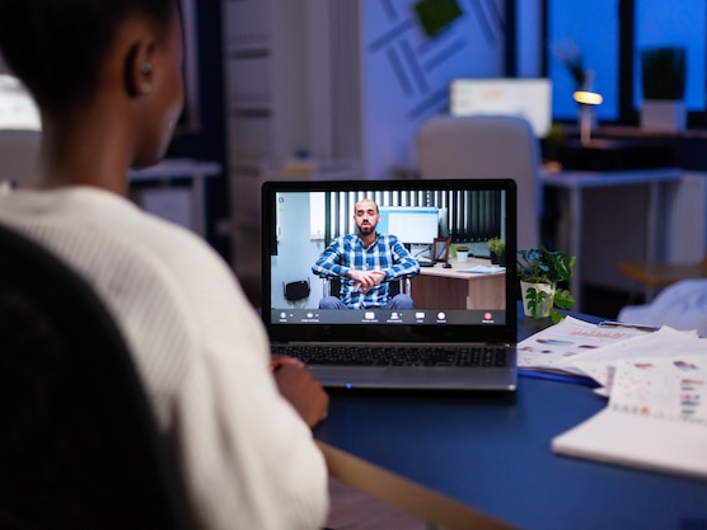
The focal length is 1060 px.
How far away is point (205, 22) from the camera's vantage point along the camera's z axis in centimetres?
626

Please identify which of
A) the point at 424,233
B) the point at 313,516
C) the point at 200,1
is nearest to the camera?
the point at 313,516

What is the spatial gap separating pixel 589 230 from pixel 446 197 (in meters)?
3.81

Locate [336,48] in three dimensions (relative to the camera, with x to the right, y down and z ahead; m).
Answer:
(-0.09, -1.12, 5.49)

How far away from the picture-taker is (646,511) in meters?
1.04

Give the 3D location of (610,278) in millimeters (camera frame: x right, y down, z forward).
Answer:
(1278, 69, 5254)

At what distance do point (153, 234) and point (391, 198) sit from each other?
2.69ft

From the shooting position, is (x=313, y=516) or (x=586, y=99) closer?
(x=313, y=516)

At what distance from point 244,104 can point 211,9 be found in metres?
0.64

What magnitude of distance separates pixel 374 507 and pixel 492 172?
5.11 feet

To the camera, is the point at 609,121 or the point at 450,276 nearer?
the point at 450,276

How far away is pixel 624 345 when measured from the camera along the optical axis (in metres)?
1.61

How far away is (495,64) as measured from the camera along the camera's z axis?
5.72m

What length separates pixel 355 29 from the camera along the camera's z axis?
208 inches

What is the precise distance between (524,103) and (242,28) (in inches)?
69.8

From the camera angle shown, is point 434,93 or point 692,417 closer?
point 692,417

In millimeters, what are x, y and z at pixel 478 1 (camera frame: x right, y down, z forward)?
(658, -1382, 5559)

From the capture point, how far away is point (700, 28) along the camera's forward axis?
477 cm

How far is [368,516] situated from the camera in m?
2.80

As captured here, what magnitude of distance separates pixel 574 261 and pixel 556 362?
47 cm

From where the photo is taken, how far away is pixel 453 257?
1.61 metres

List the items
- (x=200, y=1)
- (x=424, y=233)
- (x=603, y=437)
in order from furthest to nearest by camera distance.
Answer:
(x=200, y=1), (x=424, y=233), (x=603, y=437)

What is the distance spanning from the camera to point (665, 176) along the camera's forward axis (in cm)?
470
